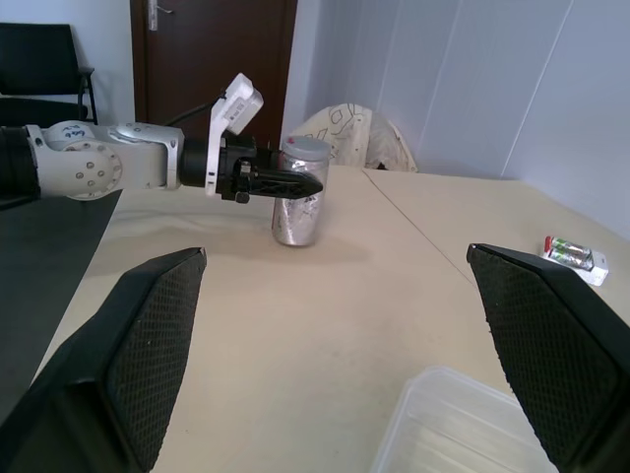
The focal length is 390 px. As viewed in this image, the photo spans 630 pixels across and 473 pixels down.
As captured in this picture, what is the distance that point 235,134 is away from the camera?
14.29 inches

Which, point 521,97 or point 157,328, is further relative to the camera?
point 521,97

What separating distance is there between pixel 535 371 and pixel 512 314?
0.013 m

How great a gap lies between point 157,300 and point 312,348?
24.9 centimetres

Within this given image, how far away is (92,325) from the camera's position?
64mm

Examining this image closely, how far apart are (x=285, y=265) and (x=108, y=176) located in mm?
183

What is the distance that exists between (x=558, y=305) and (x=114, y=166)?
1.130 feet

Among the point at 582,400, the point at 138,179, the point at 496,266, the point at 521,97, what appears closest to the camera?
the point at 582,400

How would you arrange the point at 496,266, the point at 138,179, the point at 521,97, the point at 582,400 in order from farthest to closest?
the point at 521,97
the point at 138,179
the point at 496,266
the point at 582,400

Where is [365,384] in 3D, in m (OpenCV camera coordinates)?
(0.042, 0.109, 0.284)

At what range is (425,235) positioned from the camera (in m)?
0.529

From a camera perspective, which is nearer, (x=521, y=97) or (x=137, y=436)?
(x=137, y=436)

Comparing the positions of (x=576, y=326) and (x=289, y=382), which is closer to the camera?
(x=576, y=326)

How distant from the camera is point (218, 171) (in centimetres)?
36.3

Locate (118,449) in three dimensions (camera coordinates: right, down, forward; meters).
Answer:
(-0.030, 0.034, 0.060)

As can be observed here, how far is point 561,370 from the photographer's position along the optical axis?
0.067 m

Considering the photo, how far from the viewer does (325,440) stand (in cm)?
24.0

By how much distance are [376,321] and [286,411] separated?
0.128 meters

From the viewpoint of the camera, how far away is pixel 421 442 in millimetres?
248

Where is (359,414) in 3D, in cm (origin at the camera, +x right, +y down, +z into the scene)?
(3.5, 12.0, 26.1)

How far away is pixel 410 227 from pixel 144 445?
0.507m

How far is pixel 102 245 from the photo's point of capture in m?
0.380

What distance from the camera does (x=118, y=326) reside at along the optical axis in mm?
63
